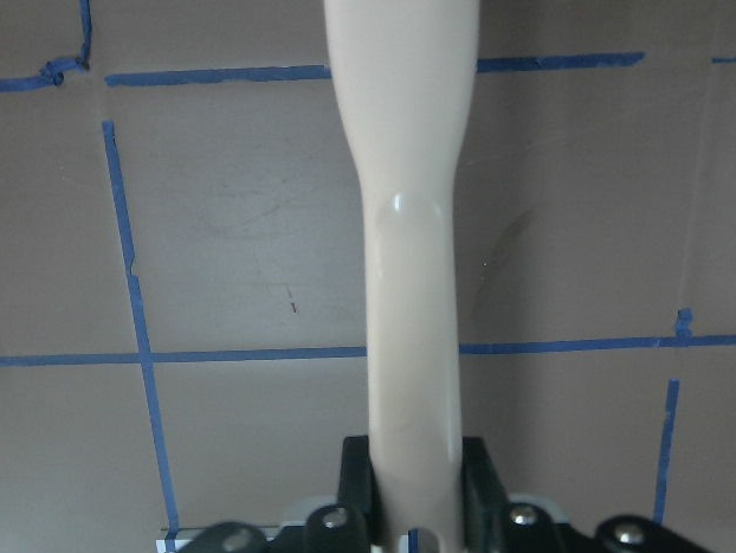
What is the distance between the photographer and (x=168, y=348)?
498mm

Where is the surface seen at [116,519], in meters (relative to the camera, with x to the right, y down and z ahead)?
(-0.253, 0.244, 0.560)

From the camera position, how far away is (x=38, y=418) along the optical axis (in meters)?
0.523

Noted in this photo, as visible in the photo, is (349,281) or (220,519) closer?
(349,281)

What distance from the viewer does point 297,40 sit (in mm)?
415

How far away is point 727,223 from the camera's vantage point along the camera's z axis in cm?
45.3

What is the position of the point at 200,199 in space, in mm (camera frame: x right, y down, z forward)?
(-137, -63, 455)

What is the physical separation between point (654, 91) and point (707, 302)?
0.188 m

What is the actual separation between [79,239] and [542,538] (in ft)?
1.535

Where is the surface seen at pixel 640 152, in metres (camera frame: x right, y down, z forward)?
(0.217, -0.099, 0.436)

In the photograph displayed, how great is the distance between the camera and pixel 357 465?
0.135 metres

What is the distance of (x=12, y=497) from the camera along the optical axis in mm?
554

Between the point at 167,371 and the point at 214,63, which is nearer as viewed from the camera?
the point at 214,63

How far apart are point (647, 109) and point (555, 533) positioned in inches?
16.35

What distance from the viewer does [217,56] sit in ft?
1.376

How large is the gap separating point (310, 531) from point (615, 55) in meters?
0.426

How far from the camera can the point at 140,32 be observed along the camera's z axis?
1.361 feet

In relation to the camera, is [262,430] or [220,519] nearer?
[262,430]

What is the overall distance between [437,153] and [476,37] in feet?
0.098

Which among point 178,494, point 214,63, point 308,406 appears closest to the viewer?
point 214,63

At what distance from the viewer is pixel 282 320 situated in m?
0.487

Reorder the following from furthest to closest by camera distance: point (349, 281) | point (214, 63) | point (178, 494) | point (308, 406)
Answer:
point (178, 494) → point (308, 406) → point (349, 281) → point (214, 63)

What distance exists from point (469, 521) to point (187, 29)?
15.94 inches
